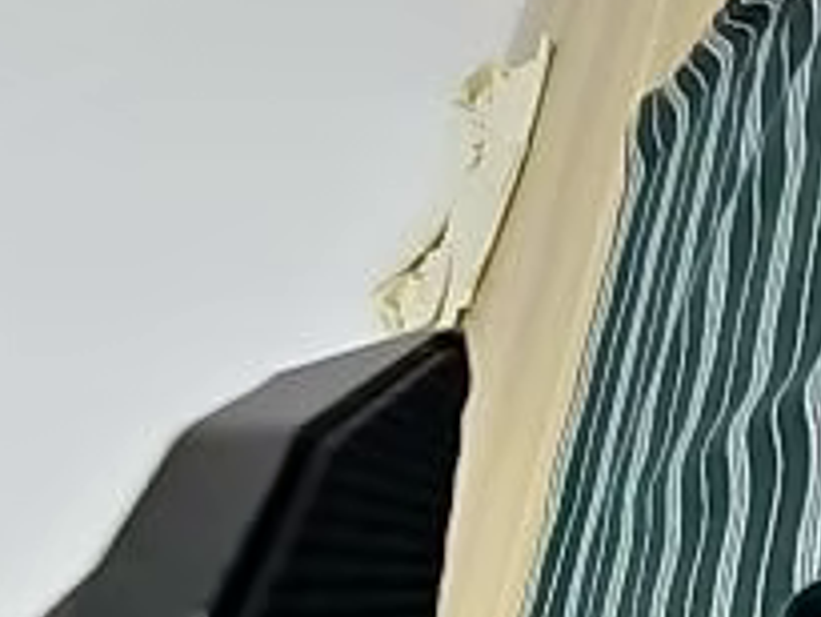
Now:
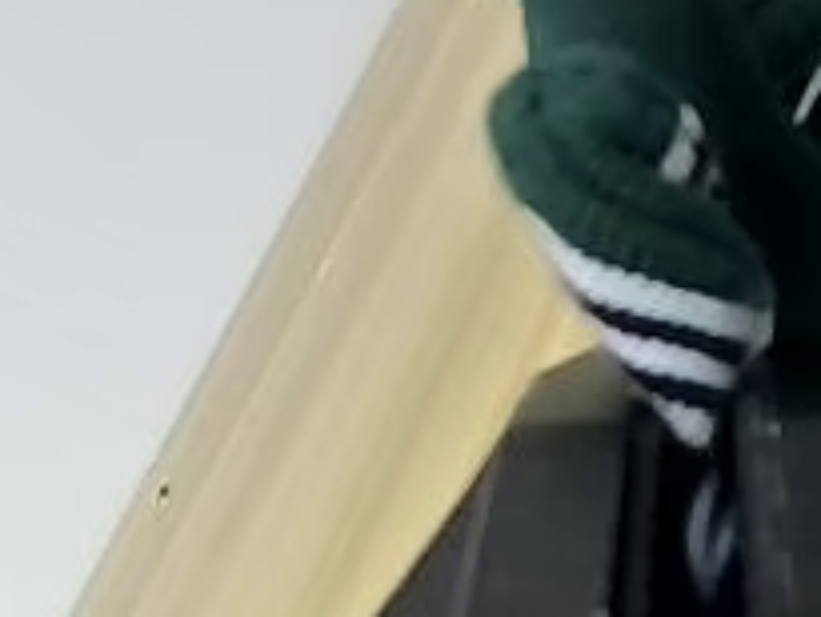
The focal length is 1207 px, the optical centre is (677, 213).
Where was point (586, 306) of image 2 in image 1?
moved
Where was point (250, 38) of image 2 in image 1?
hidden
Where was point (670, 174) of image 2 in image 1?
moved
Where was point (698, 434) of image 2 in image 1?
moved
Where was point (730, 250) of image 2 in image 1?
moved
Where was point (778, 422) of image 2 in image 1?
on the gripper
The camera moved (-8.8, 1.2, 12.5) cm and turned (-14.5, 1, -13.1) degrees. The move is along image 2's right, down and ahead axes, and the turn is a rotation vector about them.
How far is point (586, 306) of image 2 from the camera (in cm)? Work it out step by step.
Match in image 1: it moved, so can't triangulate
Depth ≈ 6.9 cm
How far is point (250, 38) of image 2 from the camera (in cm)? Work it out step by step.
Match in image 1: hidden, so can't triangulate
Depth ≈ 57.3 cm
